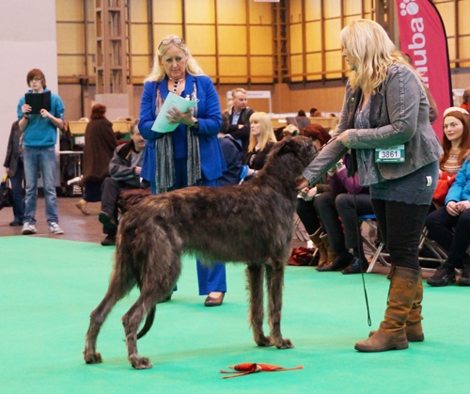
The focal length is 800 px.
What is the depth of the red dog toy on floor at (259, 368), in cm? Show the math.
Endpoints: (221, 376), (302, 366)
Actual size ~ 36.8 cm
Size in the image = sqrt((302 - 221)**2 + (376 - 366)**2) = 82 px
Depth = focal length * actual size / size in the image = 800 * 36.8 / 82 = 359.0 cm
